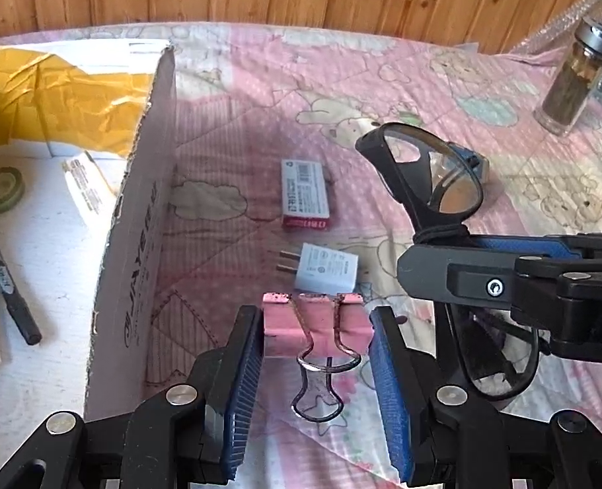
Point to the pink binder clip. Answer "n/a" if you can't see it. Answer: [316, 327]
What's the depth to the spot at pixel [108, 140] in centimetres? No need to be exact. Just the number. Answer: 31
